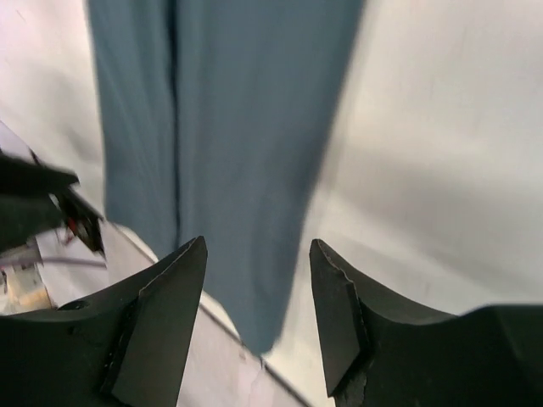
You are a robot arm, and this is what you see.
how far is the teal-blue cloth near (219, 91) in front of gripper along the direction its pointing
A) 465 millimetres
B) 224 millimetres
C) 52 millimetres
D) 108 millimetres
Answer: D
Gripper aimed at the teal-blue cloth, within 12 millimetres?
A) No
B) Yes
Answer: A
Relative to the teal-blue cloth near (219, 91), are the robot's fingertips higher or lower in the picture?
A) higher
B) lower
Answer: B
